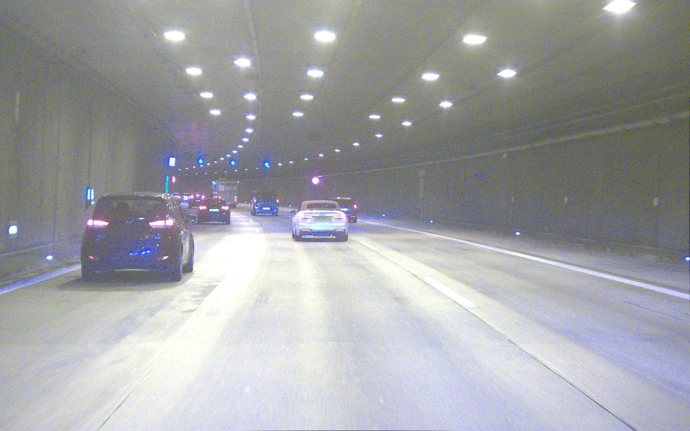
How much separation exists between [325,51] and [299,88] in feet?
35.5

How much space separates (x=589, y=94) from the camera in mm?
38721

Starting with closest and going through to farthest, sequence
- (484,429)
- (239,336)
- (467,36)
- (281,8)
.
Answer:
(484,429)
(239,336)
(281,8)
(467,36)

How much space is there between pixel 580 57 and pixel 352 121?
2914 cm

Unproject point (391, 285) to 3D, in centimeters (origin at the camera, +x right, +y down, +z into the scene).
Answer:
(84, 128, 2121)

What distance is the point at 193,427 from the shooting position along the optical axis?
26.8ft

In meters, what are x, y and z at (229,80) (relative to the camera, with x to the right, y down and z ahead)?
(-3.65, -4.19, 39.82)

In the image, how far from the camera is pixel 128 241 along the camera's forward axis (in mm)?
20247

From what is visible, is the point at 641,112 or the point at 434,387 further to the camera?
the point at 641,112

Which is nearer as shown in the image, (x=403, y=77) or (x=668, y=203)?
(x=668, y=203)

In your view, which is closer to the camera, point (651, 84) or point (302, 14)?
point (302, 14)

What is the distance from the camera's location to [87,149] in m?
35.6

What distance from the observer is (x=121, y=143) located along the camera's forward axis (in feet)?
141

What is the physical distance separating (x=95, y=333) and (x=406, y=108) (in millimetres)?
35358

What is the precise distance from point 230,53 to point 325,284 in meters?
11.9

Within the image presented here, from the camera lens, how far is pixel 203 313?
15.8 metres

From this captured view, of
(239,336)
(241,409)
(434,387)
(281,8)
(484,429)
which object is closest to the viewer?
(484,429)

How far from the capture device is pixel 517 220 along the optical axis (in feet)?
176

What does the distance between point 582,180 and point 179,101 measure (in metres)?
16.8

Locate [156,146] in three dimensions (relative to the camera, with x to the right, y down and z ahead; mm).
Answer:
(-8527, -2952, 56233)

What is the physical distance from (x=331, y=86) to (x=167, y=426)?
32.5 metres

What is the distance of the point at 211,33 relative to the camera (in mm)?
28017

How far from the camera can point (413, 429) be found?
323 inches
